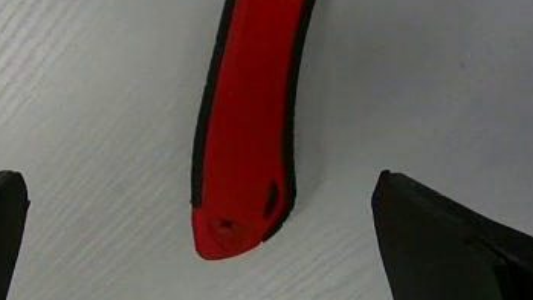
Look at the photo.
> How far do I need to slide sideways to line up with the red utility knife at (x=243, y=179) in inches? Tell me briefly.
Looks like 0.7 in right.
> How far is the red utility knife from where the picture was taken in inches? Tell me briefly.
Roughly 8.5 in from the viewpoint.
